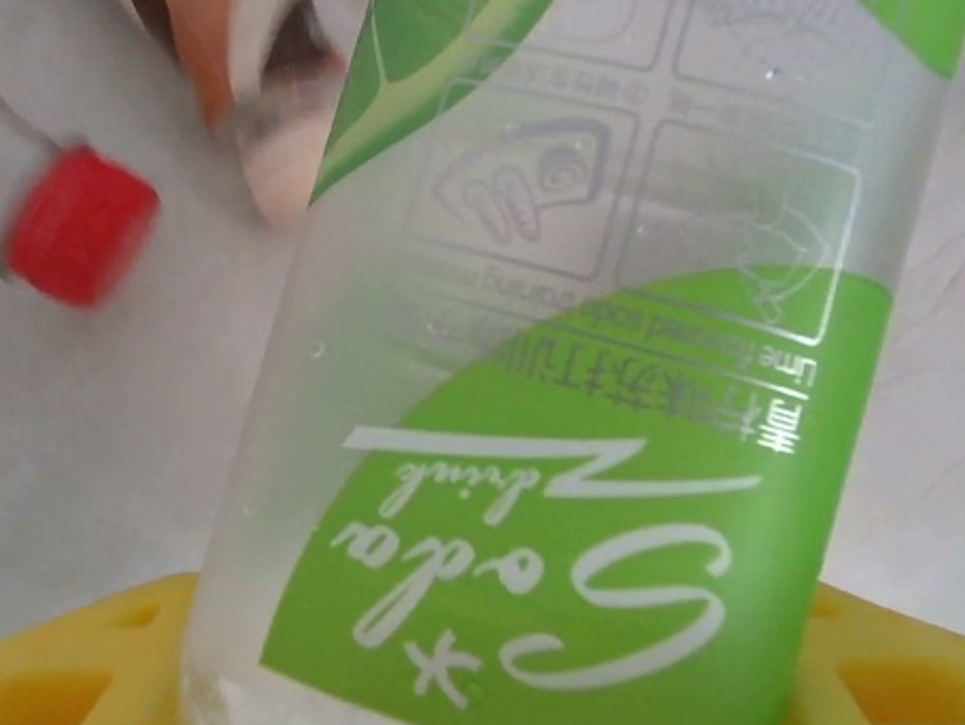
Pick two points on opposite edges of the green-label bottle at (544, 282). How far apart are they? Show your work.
Actual size ≈ 4.7 cm
Opposite edges: (312, 217), (873, 376)
Size in pixels = √((873 - 312)² + (376 - 217)²) = 583 px
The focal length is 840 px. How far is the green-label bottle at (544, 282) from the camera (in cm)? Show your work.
Depth = focal length × actual size / size in pixels = 840 × 4.7 / 583 = 6.8 cm
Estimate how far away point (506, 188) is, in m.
0.066
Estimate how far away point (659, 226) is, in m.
0.063
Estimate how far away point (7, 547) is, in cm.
17.4
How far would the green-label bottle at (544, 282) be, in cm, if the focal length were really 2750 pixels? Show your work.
Depth = focal length × actual size / size in pixels = 2750 × 4.7 / 583 = 22.2 cm
